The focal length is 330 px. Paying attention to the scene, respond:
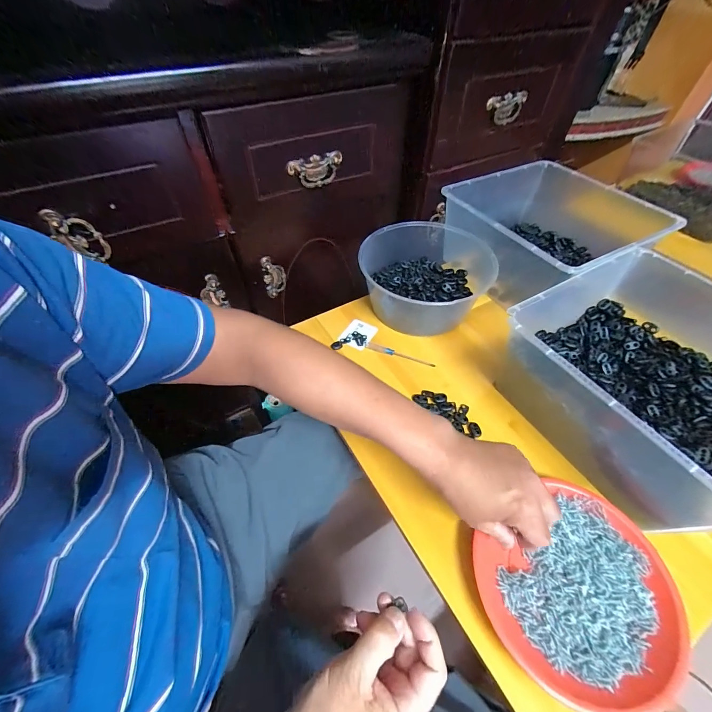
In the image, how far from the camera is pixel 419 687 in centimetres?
25.5

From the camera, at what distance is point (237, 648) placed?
374 millimetres

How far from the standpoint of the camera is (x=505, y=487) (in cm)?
28.8

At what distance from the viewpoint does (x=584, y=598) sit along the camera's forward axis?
33.0 centimetres

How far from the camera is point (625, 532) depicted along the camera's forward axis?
362mm

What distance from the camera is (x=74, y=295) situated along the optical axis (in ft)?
0.693

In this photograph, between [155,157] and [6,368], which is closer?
[6,368]

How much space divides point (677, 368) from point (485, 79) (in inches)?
20.93

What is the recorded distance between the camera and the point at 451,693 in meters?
0.308

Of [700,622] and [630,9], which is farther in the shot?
[630,9]

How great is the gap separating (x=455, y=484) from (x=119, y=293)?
32.4cm

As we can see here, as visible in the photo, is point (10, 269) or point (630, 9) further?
point (630, 9)

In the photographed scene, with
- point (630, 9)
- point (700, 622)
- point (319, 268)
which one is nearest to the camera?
point (700, 622)

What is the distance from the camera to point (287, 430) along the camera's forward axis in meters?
0.512

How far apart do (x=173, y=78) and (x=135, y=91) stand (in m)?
0.042

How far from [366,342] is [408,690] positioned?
1.350 ft

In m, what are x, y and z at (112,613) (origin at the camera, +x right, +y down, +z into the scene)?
(-0.184, 0.195, 0.247)

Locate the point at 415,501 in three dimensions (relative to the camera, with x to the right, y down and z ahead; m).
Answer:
(0.075, 0.184, 0.413)

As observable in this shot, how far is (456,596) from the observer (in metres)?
0.353

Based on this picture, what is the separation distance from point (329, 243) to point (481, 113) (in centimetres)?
33.6

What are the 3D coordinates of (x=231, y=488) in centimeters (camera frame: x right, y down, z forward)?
(-18.0, 19.1, 47.0)

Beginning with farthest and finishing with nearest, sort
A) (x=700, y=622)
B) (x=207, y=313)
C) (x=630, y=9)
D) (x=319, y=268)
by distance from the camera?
(x=630, y=9) > (x=319, y=268) > (x=700, y=622) > (x=207, y=313)

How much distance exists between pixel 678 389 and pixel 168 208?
0.754m
